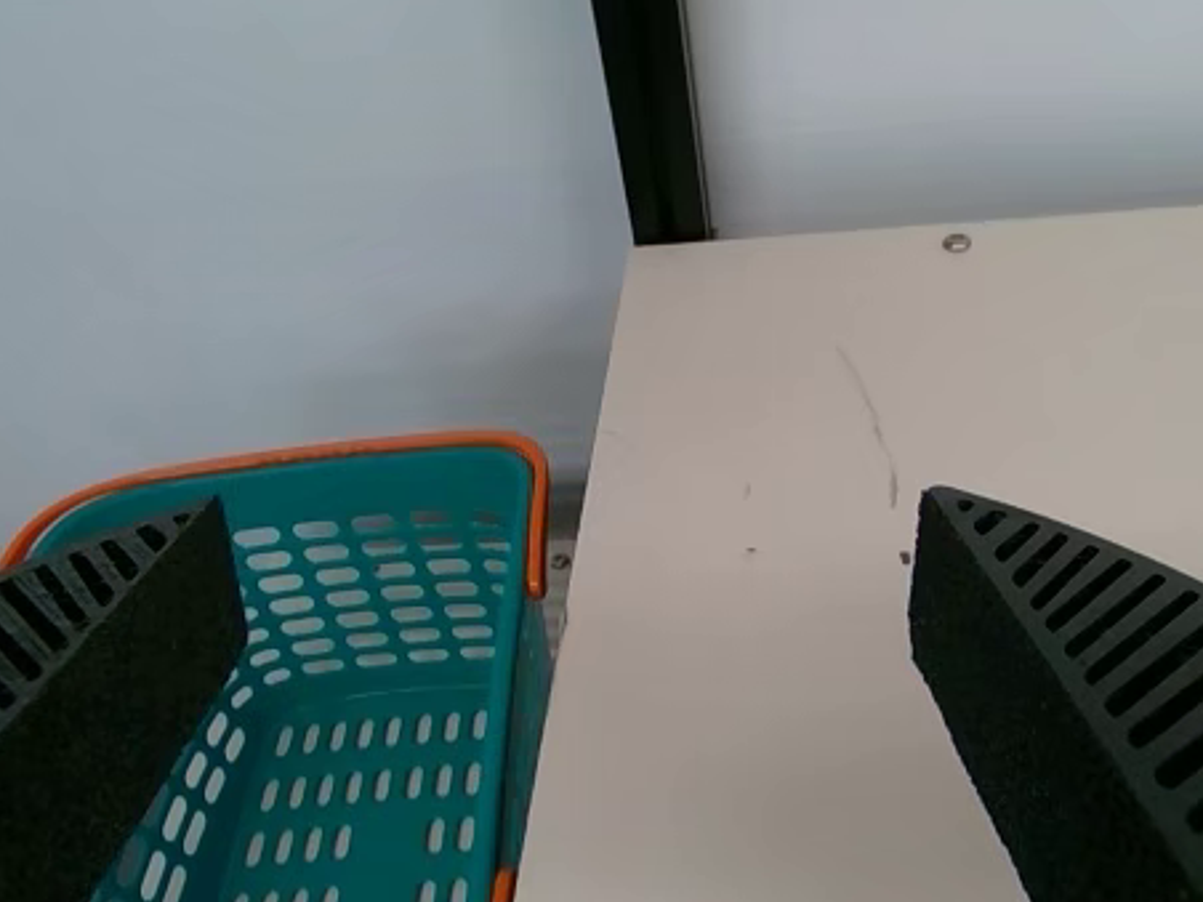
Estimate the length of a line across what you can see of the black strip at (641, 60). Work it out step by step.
Real span ≈ 4.0 cm
Edges: (605, 66), (686, 55)
Span in the image = √((686 − 605)² + (66 − 55)²) = 82 px
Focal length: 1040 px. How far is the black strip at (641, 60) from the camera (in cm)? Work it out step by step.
Distance from the camera = focal length × real span ÷ span in the image = 1040 × 4.0 ÷ 82 = 50.7 cm
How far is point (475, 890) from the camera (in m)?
0.35
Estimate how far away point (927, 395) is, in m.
0.45
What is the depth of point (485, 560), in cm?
58.8
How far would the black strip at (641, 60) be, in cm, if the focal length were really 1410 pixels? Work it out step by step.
Distance from the camera = focal length × real span ÷ span in the image = 1410 × 4.0 ÷ 82 = 68.8 cm
